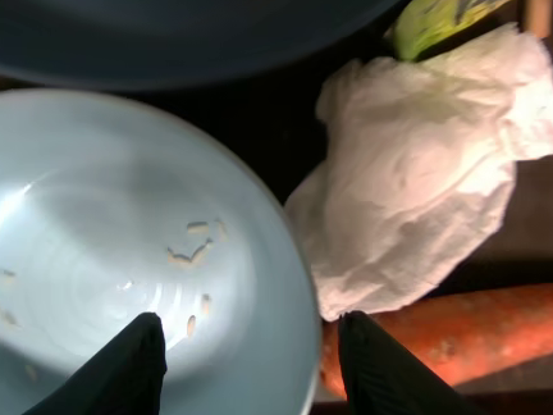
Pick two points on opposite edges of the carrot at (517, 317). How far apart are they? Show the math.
Real size ≈ 2.5 cm
Edge pixels: (513, 288), (525, 360)
Apparent size = √((525 − 513)² + (360 − 288)²) = 73 px
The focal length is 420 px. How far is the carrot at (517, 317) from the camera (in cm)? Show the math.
Depth = focal length × real size ÷ apparent size = 420 × 2.5 ÷ 73 = 14.4 cm
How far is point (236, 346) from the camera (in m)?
0.136
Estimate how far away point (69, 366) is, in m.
0.139
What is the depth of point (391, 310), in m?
0.139
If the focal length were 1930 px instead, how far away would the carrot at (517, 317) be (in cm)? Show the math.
Depth = focal length × real size ÷ apparent size = 1930 × 2.5 ÷ 73 = 66.1 cm
